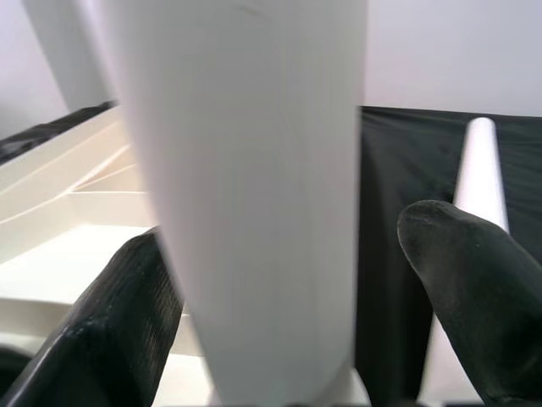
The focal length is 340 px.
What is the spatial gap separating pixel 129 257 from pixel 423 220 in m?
0.071

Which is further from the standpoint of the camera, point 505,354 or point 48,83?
point 48,83

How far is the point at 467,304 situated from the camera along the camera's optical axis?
0.068 meters

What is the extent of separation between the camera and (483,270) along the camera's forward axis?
6.7 centimetres

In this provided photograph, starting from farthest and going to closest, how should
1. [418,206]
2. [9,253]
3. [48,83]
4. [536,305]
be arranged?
[48,83] > [9,253] > [418,206] > [536,305]

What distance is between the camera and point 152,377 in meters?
0.066

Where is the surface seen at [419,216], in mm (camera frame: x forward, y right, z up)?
(90, 39, -5)

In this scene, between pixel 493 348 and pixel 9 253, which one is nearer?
pixel 493 348

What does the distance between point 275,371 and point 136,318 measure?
0.103 ft

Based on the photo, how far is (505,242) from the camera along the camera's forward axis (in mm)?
69

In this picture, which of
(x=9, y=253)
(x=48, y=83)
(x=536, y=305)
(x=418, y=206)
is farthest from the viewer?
(x=48, y=83)

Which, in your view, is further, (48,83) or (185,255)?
(48,83)

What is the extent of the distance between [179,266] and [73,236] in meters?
0.284

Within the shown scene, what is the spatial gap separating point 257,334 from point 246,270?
16 millimetres

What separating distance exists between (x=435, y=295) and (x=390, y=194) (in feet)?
0.895

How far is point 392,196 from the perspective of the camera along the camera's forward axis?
1.096 feet

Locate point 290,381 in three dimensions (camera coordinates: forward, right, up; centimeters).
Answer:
(7.5, 0.4, -4.0)

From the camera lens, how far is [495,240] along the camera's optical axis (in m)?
0.070

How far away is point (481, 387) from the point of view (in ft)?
0.214

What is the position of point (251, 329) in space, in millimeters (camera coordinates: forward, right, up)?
(68, -4, -26)

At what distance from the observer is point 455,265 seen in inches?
2.87

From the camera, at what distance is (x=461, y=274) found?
0.071 meters

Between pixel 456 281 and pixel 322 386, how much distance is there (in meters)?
0.039
